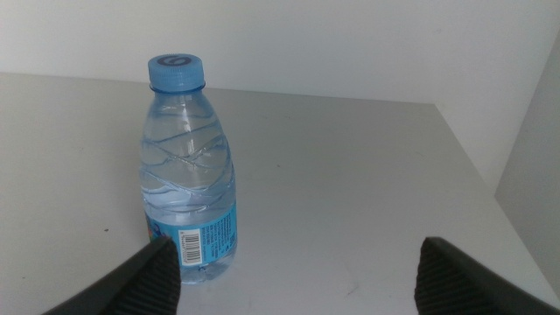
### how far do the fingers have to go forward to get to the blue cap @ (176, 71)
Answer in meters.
0.118 meters

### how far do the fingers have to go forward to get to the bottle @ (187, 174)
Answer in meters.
0.126 meters

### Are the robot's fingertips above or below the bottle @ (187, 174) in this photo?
below

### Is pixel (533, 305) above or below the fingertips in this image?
below

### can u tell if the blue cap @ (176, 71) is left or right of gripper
left

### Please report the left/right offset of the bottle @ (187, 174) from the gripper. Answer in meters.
left: 0.063 meters

